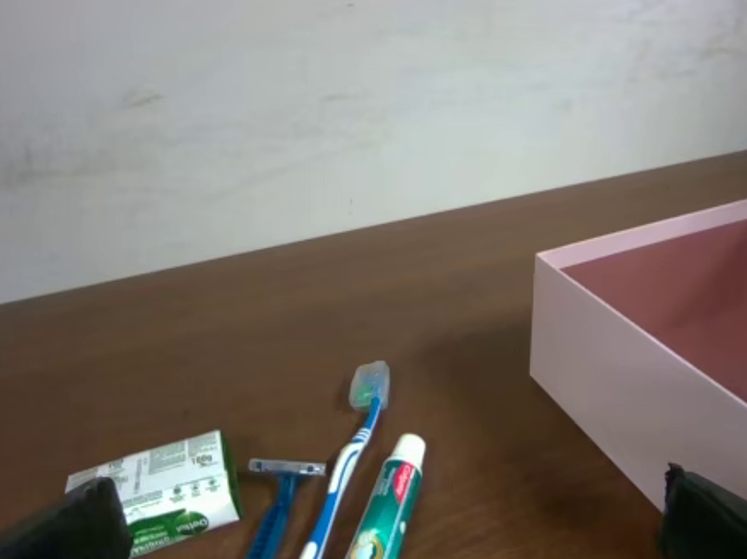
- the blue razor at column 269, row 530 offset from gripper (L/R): Left by 2.6 inches.
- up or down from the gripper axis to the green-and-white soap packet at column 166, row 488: Down.
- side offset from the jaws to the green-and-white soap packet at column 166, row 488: Left by 4.7 inches.
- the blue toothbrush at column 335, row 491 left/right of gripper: Left.
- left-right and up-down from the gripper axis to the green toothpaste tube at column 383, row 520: Left by 0.2 inches, down by 5.5 inches.
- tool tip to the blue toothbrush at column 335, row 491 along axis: 6.1 inches.
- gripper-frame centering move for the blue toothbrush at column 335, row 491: Left by 1.3 inches, down by 5.8 inches.
